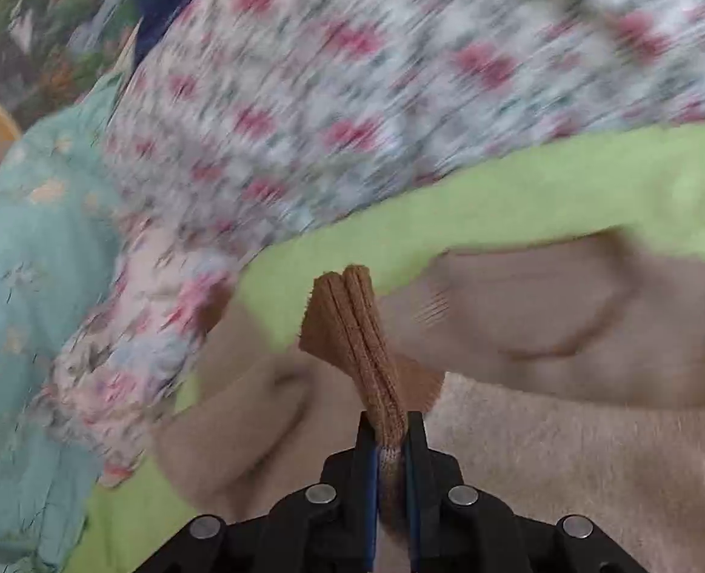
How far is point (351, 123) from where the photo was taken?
14.00 inches

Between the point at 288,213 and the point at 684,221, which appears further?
the point at 288,213

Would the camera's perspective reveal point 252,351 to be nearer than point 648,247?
No

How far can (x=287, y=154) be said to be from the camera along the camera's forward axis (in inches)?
15.73

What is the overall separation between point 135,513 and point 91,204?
50.2 centimetres

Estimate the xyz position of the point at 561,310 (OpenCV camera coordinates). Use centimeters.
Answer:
(13.1, 1.2, 21.1)

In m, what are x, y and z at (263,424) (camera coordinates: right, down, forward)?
(-0.075, 0.112, 0.288)

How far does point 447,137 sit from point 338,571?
0.366 m

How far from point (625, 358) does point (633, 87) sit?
0.812ft

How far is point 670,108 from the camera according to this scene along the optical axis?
0.722 feet

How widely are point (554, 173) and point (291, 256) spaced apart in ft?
1.056

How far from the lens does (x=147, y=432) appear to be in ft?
1.566

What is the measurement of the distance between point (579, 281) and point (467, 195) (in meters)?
0.147

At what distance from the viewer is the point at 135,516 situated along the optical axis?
14.96 inches

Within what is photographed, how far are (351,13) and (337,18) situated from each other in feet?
0.046

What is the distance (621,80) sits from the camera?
0.228m

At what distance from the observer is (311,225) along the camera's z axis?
49.2cm

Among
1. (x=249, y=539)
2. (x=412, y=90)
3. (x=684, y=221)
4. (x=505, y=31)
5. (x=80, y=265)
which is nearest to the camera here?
(x=249, y=539)

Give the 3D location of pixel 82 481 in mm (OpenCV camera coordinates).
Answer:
(-472, 307, 448)

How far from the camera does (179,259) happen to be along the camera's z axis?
1.780 feet

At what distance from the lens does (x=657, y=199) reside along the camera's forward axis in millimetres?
203

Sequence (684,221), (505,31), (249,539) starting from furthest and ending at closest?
(505,31) → (684,221) → (249,539)

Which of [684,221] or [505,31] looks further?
[505,31]
